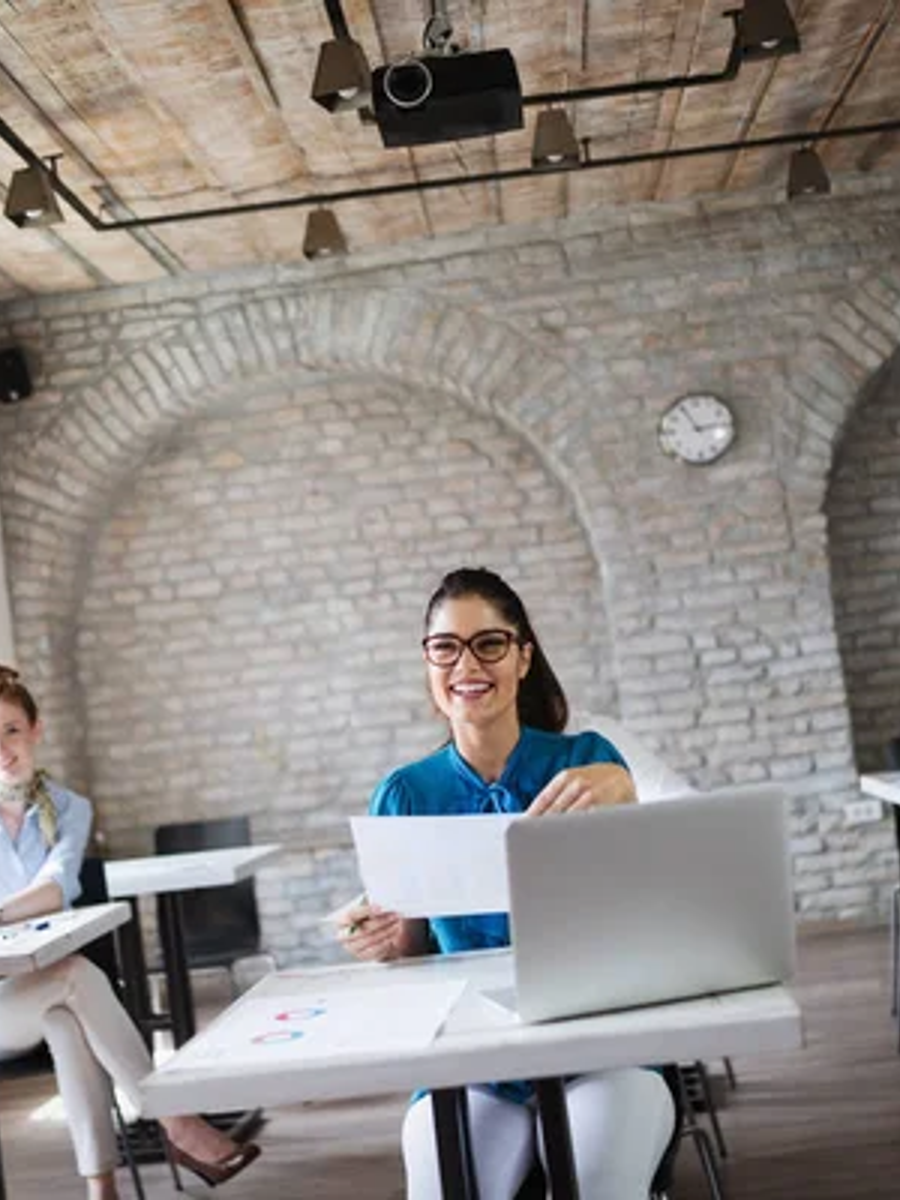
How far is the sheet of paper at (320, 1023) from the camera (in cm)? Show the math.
Endpoints: (172, 1064), (465, 982)
Real span ≈ 38.8 cm
Span in the image = sqrt((465 - 172)^2 + (1064 - 982)^2) = 304 px
Focal length ≈ 1690 px
Distance from the camera = focal length * real span / span in the image = 1690 * 38.8 / 304 = 215.7 cm
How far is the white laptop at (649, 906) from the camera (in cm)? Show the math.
Endpoints: (510, 925), (790, 885)
Real span ≈ 32.2 cm
Span in the image = sqrt((790 - 510)^2 + (925 - 885)^2) = 283 px
Distance from the camera = focal length * real span / span in the image = 1690 * 32.2 / 283 = 192.3 cm
